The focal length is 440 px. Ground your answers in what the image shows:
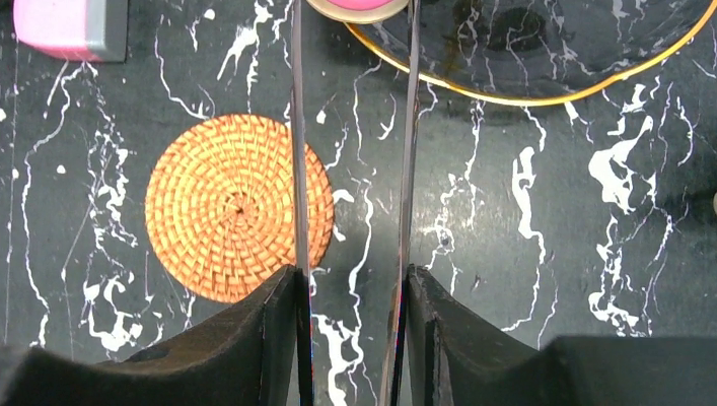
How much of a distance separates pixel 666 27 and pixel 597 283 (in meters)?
0.15

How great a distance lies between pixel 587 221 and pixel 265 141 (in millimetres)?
192

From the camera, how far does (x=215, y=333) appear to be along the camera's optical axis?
8.7cm

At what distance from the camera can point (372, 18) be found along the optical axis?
0.20 m

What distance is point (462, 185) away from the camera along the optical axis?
0.834ft

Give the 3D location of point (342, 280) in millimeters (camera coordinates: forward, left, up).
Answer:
(252, 9, -45)

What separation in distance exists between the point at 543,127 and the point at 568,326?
11.7cm

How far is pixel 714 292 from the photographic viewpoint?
0.24 m

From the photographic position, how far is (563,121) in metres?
0.26

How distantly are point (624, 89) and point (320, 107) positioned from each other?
0.588 feet

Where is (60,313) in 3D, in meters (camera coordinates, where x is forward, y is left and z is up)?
(0.256, 0.172, -0.064)

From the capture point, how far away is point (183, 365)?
6.4 cm

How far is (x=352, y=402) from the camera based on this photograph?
24.7 cm

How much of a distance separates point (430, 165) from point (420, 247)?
0.05 m

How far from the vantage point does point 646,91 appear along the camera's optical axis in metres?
0.26

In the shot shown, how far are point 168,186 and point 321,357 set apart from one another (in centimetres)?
13.1

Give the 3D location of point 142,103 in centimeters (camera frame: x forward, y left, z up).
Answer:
(26.4, 12.6, 5.8)

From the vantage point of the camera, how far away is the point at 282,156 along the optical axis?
0.25 metres
